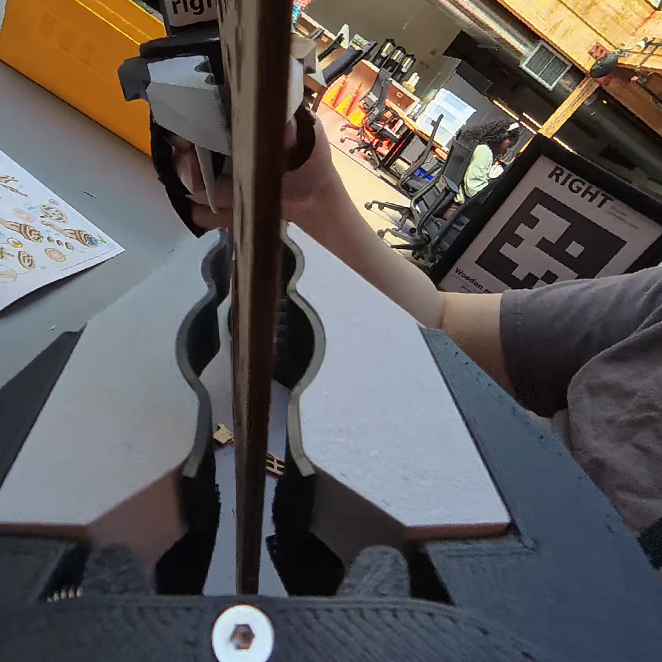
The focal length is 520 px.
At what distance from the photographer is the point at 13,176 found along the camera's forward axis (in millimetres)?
364

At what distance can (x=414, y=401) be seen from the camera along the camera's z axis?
85 millimetres

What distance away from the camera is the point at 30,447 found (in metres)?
0.07

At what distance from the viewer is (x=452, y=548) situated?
2.67 inches

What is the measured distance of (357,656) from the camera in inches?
2.10

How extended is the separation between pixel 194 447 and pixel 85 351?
0.096 ft

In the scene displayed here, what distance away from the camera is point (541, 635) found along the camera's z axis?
6.1 centimetres

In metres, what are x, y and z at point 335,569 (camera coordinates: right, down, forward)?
(-0.002, 0.123, 0.296)

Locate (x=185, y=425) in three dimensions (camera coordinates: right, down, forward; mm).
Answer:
(-22, 13, 76)

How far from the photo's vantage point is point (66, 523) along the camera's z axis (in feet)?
0.21

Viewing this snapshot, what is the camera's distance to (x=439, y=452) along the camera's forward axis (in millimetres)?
78

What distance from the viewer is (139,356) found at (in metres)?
0.09

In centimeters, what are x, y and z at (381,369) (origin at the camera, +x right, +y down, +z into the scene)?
(0.7, 0.5, 9.0)
